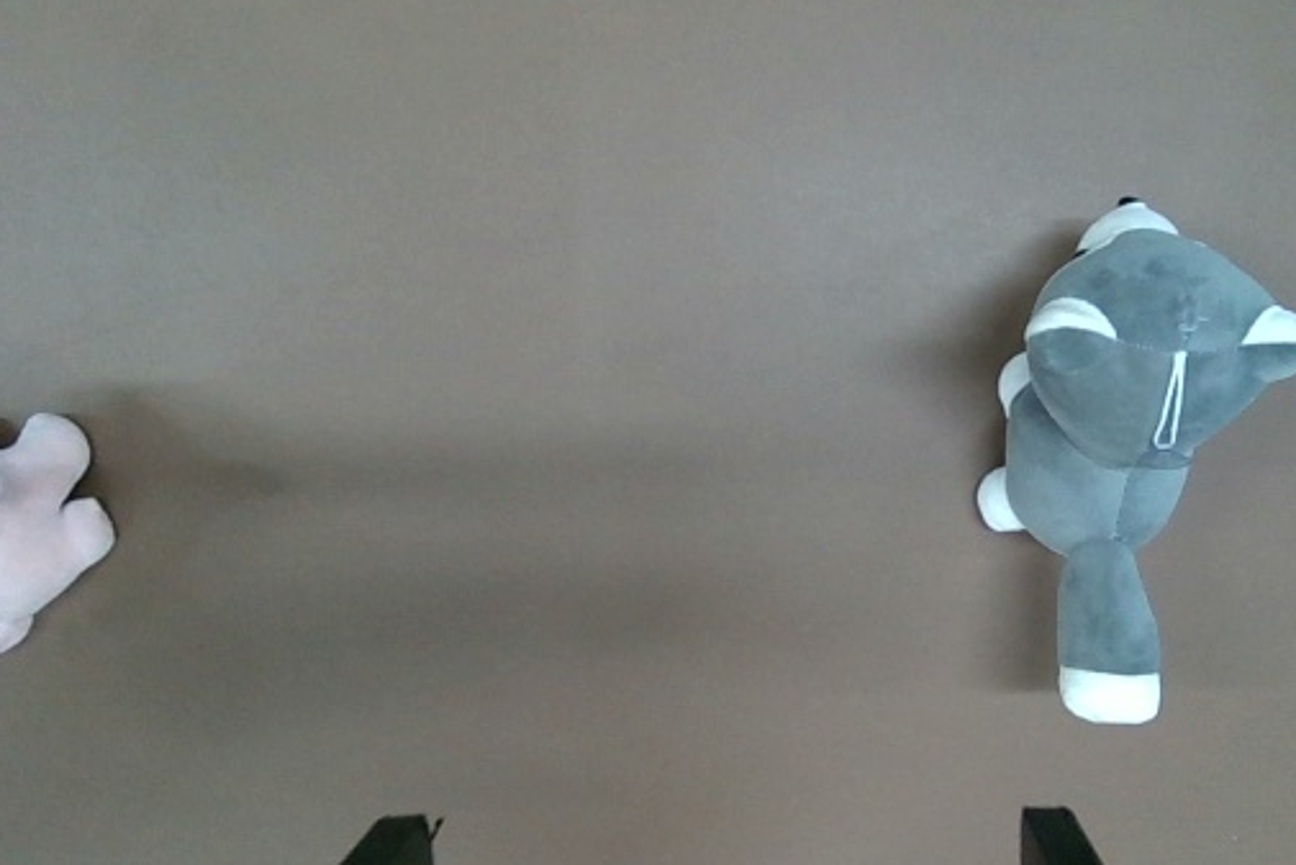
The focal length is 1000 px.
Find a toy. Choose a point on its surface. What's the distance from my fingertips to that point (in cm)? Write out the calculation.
Where the fingertips would meet: pixel (728, 825), depth ≈ 16.4 cm
Toy: pixel (32, 542), depth ≈ 56.4 cm
Forward = object depth − fingertip depth = 56.4 − 16.4 = 40.0 cm
Right of the fingertips ≈ -42.7 cm
Down from the fingertips ≈ -1.4 cm
Distance = √(forward² + right² + down²) = √(40.0² + (-42.7)² + (-1.4)²) = 58.5 cm
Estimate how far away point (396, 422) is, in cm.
60.9
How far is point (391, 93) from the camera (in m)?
0.580
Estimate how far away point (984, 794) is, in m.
0.646
